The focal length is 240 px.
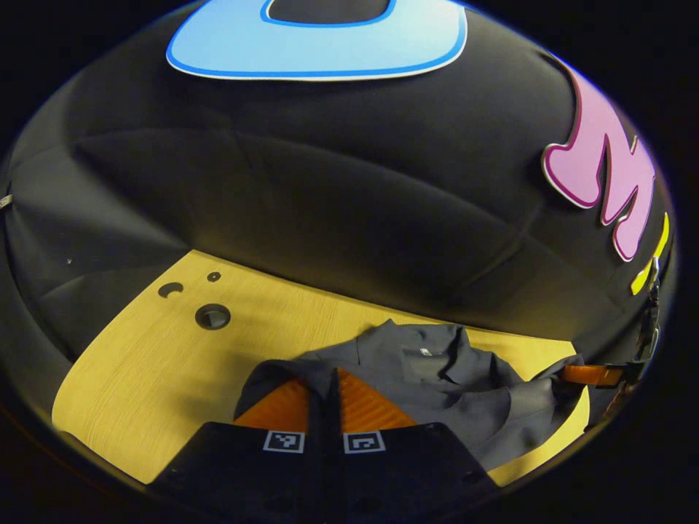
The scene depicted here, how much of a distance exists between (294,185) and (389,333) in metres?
0.27

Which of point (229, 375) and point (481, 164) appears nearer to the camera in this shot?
point (481, 164)

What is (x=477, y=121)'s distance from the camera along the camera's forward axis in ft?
0.49

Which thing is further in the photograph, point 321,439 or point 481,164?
point 481,164

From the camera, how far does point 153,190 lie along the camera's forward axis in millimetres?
244

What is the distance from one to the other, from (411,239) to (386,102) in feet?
0.56

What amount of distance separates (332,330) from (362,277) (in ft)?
0.33

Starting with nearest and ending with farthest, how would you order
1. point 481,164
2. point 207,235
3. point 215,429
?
point 215,429 < point 481,164 < point 207,235

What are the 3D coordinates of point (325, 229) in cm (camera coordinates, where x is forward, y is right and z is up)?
(27.3, -2.8, 4.4)

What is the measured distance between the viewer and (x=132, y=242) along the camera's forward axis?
30.1 cm

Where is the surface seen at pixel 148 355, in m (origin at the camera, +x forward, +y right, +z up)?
(0.192, -0.256, -0.138)

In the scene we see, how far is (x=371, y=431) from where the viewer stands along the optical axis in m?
0.07

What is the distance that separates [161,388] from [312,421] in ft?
0.78

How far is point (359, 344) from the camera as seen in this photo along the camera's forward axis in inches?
12.44

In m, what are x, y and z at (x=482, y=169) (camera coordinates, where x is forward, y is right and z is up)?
(0.183, 0.131, 0.100)

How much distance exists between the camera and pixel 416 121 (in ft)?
0.53

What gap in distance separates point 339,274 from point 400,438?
0.28 meters

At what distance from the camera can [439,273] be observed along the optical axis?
299 mm

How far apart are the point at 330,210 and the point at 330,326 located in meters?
0.20

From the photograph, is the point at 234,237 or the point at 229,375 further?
the point at 234,237

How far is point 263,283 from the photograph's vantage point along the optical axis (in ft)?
1.22

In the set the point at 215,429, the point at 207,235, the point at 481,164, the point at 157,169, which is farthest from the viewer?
the point at 207,235

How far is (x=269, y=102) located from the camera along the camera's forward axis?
159mm
